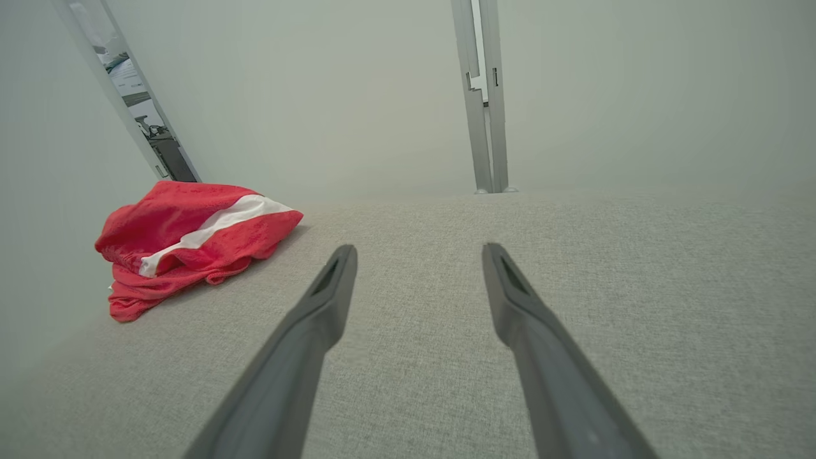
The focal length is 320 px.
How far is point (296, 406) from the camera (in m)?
0.062
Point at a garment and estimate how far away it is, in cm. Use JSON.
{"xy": [182, 238], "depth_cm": 38.8}
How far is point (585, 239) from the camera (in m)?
0.302
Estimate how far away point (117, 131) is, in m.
0.752
